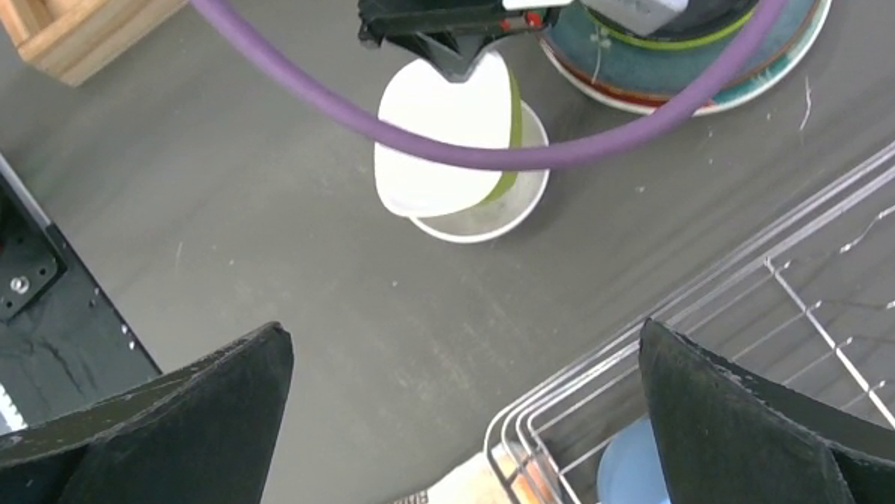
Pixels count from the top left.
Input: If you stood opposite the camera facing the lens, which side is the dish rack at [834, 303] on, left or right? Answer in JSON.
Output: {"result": "left"}
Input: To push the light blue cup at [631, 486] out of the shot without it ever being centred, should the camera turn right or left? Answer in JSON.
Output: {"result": "left"}
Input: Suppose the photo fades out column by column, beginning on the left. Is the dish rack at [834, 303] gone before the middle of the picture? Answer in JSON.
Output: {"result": "no"}
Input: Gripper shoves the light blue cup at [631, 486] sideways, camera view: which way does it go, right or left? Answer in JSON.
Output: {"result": "right"}
